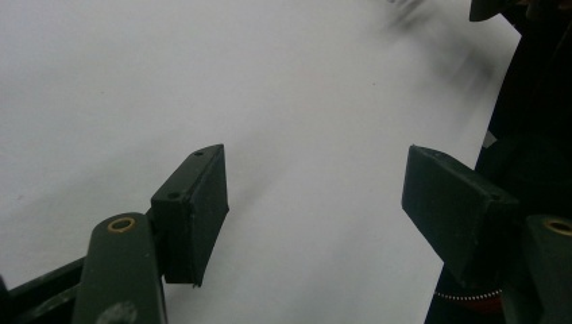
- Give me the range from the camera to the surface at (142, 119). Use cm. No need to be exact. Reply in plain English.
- Roughly 15 centimetres.
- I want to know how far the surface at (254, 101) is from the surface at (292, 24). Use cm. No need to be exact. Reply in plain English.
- That's roughly 9 centimetres.
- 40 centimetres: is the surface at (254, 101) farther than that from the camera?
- no
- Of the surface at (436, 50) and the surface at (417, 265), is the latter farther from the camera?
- no
